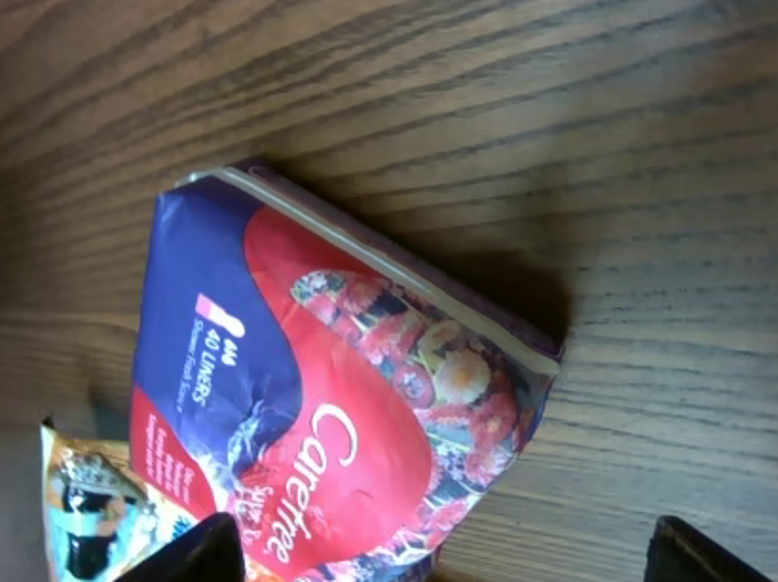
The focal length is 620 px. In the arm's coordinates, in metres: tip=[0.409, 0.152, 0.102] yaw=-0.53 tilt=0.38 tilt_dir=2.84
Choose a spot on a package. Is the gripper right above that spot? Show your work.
Package: at (342, 383)
Going straight down, the gripper lands at: (573, 276)
Error right in the image ≈ -0.048 m
Error up in the image ≈ -0.015 m
Image right, in the arm's axes = (cos(yaw), sin(yaw)) = (cos(-0.53), sin(-0.53)) = (0.863, -0.506)
Image up, in the arm's axes = (-sin(yaw), cos(yaw)) = (0.506, 0.863)
Move = error right × image right + error up × image up = -0.048 × (0.863, -0.506) + (-0.015) × (0.506, 0.863) = (-0.049, 0.011) m
New position = tip + move = (0.409, 0.152) + (-0.049, 0.011) = (0.360, 0.163) m
Distance to move = √((-0.049)² + 0.011²) = 0.050 m
Lined up (within 0.02 m)? 0.050 ≥ 0.02, so no
